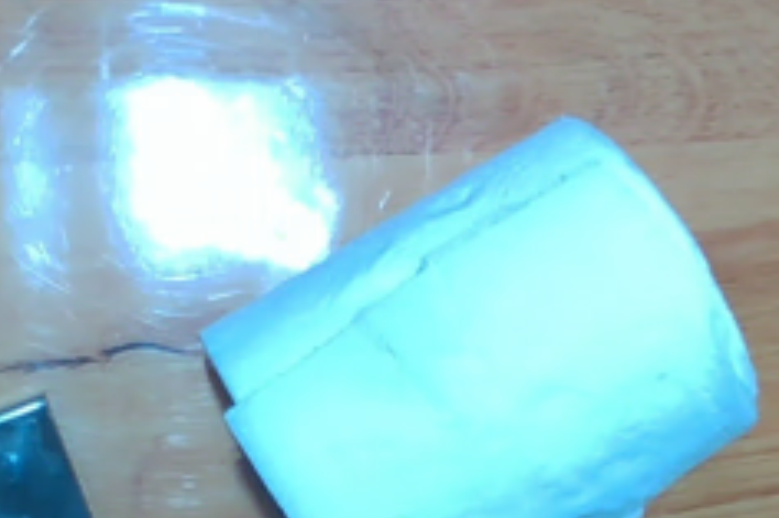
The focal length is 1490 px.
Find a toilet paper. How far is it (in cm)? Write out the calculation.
Position in the image: (493, 377)
Edge pixels: (280, 506), (701, 258)
Span in pixels = √((701 - 280)² + (506 - 258)²) = 489 px
True span ≈ 10.8 cm
Depth = focal length · true span / span in pixels = 1490 · 10.8 / 489 = 32.9 cm
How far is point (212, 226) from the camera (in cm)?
42.6
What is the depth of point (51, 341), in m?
0.43
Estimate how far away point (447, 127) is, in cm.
42.5
